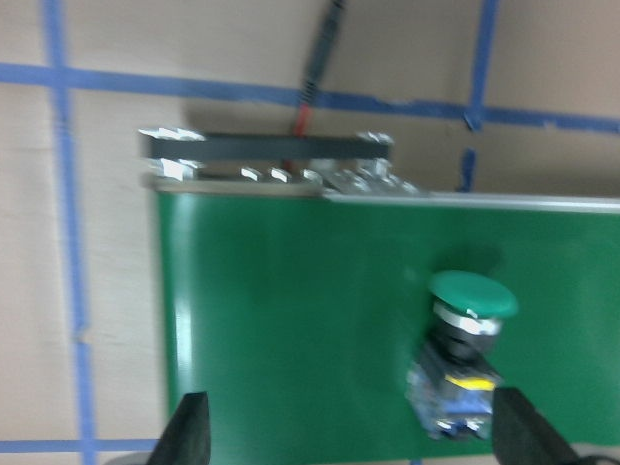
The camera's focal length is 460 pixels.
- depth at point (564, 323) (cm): 25.4
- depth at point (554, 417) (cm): 27.2
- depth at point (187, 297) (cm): 22.1
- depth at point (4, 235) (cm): 26.9
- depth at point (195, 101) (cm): 26.3
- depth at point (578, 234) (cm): 23.8
